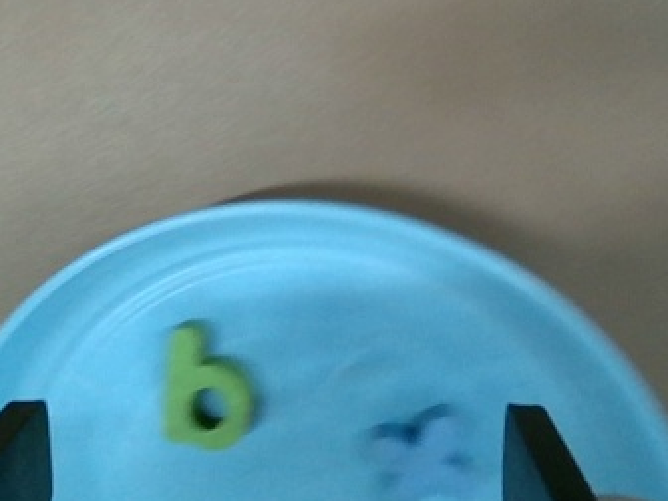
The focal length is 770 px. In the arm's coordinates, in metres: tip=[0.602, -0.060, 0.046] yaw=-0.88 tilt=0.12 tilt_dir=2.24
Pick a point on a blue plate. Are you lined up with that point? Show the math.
Blue plate: pixel (319, 287)
Where the gripper would land: (307, 370)
Error right in the image ≈ 0.004 m
Error up in the image ≈ 0.024 m
Image right, in the arm's axes = (cos(yaw), sin(yaw)) = (cos(-0.88), sin(-0.88)) = (0.637, -0.771)
Image up, in the arm's axes = (-sin(yaw), cos(yaw)) = (0.771, 0.637)
Move = error right * image right + error up * image up = 0.004 * (0.637, -0.771) + 0.024 * (0.771, 0.637) = (0.021, 0.012) m
Goal = tip + move = (0.602, -0.060) + (0.021, 0.012) = (0.623, -0.048) m
Distance to move = sqrt(0.021^2 + 0.012^2) = 0.024 m
Lined up (within 0.02 m)? 0.024 >= 0.02, so no
